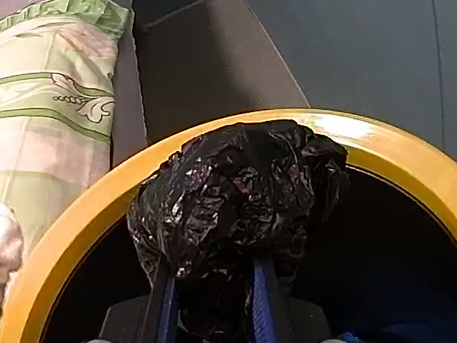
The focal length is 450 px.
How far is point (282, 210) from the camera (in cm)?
11.8
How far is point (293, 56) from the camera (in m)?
1.052
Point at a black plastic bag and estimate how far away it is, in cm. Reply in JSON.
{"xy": [242, 194], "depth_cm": 11.4}
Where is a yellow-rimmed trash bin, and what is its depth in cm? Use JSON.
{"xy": [433, 201], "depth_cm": 19.5}
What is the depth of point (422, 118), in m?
0.359
